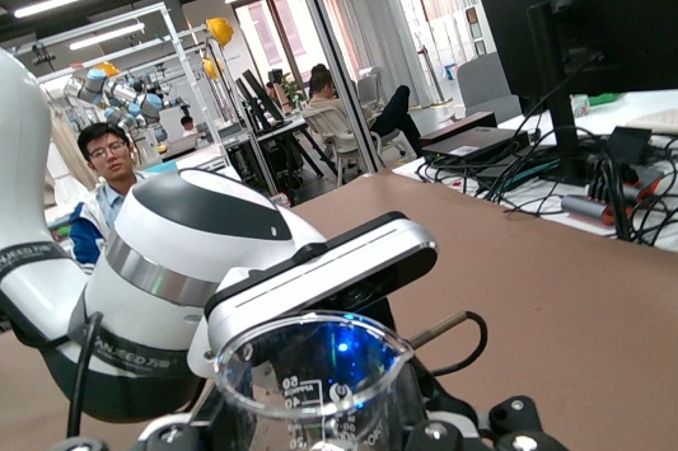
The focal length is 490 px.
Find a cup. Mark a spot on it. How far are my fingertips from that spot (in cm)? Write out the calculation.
Where the fingertips would meet: at (319, 385), depth: about 16.4 cm
Cup: at (307, 379), depth: about 15.9 cm
Ahead = object depth - fingertip depth = 15.9 - 16.4 = -0.5 cm
Right of the fingertips: about -0.4 cm
Down from the fingertips: about -0.4 cm
Distance = sqrt(ahead^2 + right^2 + down^2) = sqrt((-0.5)^2 + (-0.4)^2 + (-0.4)^2) = 0.8 cm
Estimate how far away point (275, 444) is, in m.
0.123
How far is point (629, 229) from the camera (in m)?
0.663
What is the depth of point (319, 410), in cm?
12.2
